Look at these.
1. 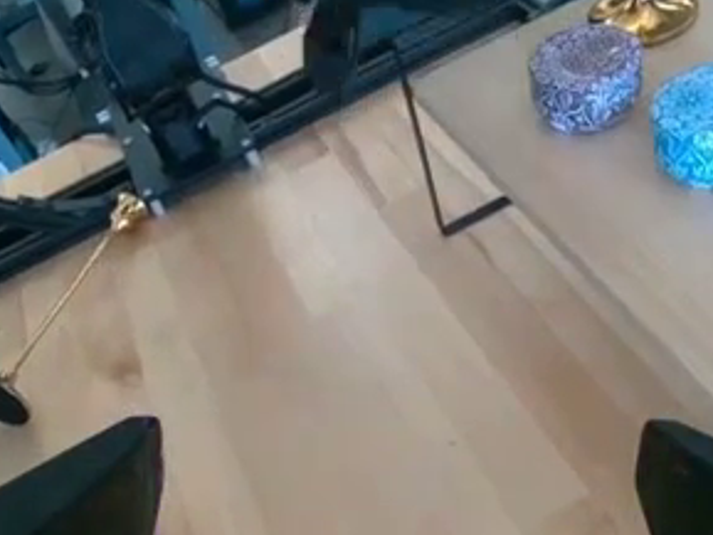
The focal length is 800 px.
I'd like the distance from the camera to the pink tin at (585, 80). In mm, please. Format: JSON {"result_mm": 446}
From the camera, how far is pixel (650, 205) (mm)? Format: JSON {"result_mm": 419}
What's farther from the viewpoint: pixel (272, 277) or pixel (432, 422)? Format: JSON {"result": "pixel (272, 277)"}
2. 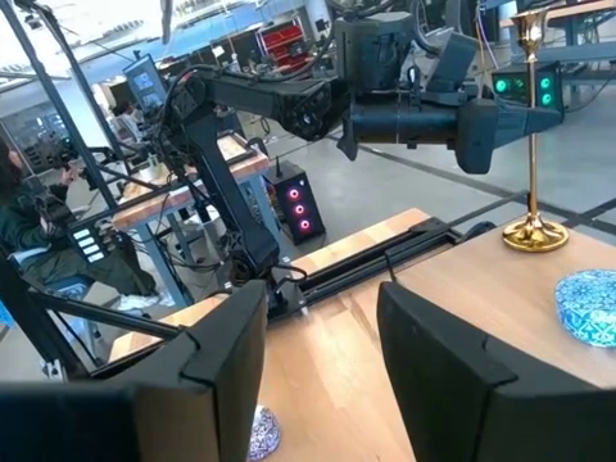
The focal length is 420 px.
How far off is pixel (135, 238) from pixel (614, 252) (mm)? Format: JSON {"result_mm": 2049}
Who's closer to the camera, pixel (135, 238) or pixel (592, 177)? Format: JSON {"result": "pixel (135, 238)"}
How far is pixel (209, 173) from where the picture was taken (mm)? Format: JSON {"result_mm": 655}
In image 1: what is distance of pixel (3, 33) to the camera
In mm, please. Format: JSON {"result_mm": 2874}
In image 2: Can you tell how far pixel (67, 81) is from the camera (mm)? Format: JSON {"result_mm": 2713}
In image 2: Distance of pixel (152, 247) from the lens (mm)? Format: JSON {"result_mm": 1910}
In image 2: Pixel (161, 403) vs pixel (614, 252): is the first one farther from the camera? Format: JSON {"result": false}
